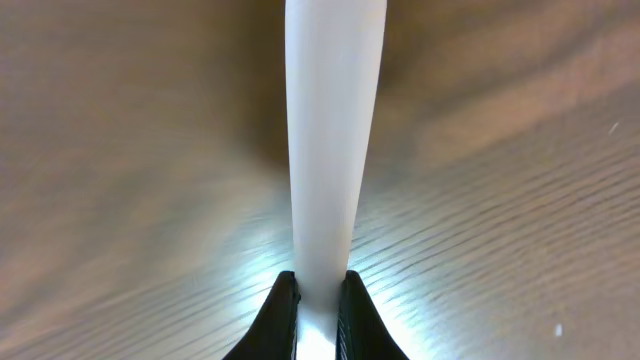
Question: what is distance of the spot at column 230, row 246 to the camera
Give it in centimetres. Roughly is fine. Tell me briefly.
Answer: Roughly 13cm from the viewpoint.

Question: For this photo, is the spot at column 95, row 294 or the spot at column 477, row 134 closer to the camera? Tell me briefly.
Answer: That's the spot at column 477, row 134.

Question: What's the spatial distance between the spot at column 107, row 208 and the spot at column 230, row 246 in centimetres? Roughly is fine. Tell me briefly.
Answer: Best guess: 5cm.

